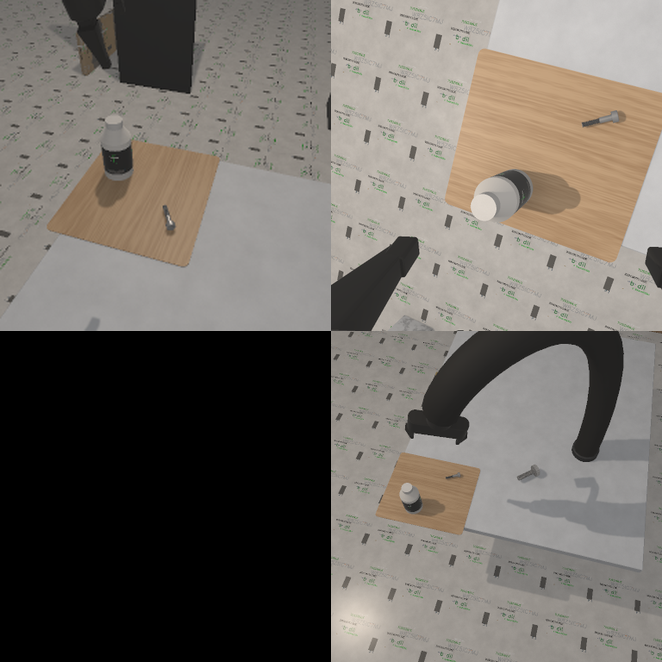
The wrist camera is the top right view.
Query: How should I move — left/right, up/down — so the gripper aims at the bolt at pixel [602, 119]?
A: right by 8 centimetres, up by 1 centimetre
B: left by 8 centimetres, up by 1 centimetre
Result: A: right by 8 centimetres, up by 1 centimetre
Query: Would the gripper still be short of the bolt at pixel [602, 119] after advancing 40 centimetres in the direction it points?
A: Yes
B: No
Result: B: No
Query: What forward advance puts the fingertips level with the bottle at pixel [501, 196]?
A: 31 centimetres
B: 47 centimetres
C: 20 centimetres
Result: C: 20 centimetres
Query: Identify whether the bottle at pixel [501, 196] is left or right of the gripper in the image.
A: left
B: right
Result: A: left
